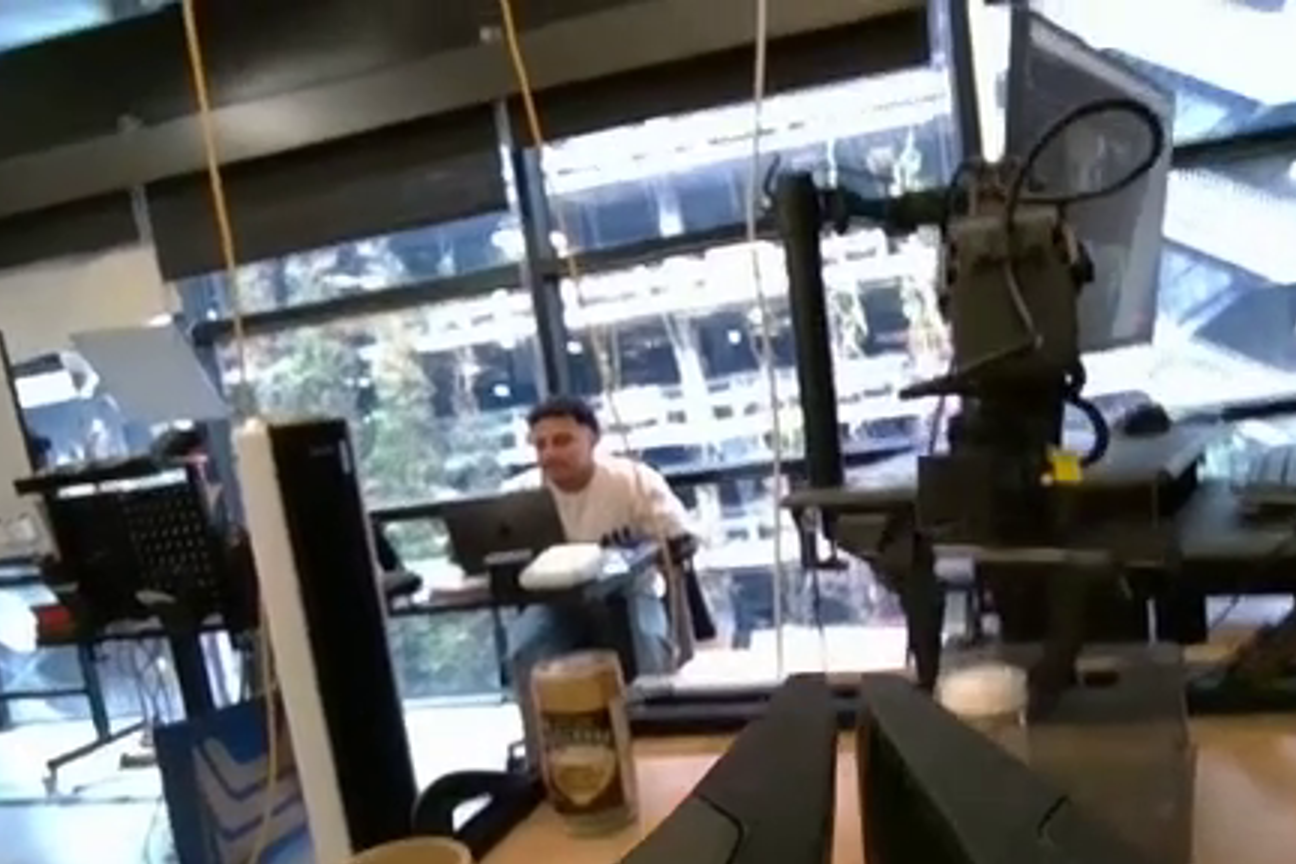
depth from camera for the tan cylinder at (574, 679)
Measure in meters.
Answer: Approximately 0.634 m.
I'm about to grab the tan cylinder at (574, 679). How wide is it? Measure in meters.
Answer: 0.057 m
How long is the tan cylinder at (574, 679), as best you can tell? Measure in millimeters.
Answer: 119 mm or so.
